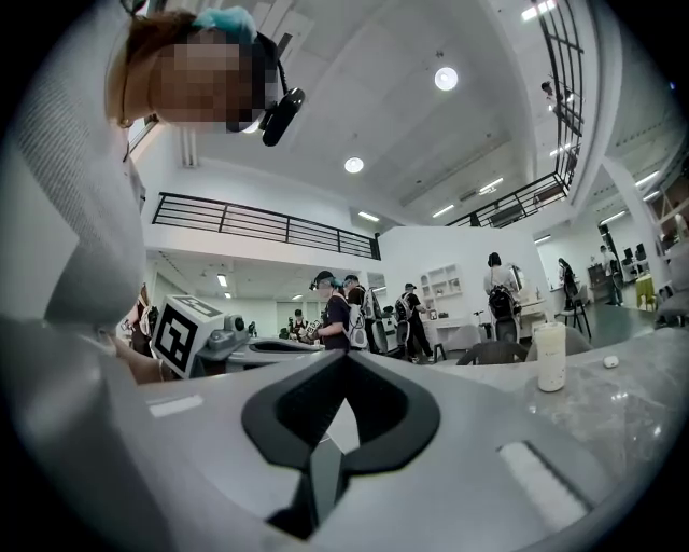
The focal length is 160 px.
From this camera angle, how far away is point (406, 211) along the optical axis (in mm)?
7228

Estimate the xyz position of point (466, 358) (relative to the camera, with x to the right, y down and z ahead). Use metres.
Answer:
(0.920, 0.679, 1.019)

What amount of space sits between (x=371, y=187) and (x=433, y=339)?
18.781 ft

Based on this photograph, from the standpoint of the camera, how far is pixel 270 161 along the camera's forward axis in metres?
3.952

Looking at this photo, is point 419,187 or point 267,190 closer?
point 267,190

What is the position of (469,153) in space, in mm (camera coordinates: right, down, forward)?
(4356, -4248, 4271)

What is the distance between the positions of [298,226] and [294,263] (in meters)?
1.062

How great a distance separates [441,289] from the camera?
3.432 m

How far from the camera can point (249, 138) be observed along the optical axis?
3460mm

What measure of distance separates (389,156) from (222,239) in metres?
5.425

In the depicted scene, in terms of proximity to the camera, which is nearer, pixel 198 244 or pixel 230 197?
pixel 198 244

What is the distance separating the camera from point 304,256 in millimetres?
3740

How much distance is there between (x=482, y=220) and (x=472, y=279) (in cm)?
270.5

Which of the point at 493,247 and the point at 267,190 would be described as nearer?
the point at 493,247

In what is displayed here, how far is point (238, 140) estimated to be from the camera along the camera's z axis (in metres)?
3.379

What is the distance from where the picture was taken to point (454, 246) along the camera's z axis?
3314mm

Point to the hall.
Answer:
(334,313)

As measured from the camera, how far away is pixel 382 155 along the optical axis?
184.65 inches
